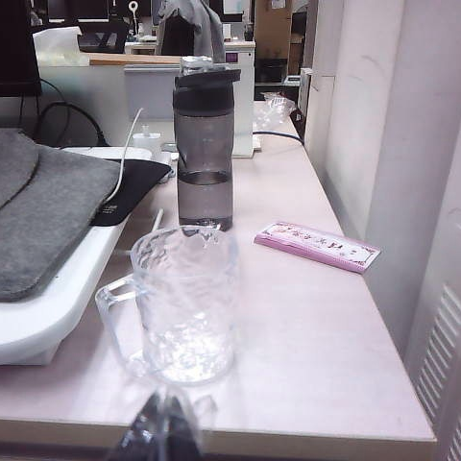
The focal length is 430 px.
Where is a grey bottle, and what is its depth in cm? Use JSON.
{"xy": [206, 144], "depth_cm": 49.5}
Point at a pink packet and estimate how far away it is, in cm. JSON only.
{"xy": [318, 247], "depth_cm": 49.2}
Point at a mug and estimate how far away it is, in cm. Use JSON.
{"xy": [180, 305], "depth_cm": 29.7}
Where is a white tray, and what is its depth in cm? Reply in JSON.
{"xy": [3, 331], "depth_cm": 29.6}
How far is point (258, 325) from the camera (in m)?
0.385
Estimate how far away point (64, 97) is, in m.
0.797
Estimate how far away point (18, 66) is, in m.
0.591
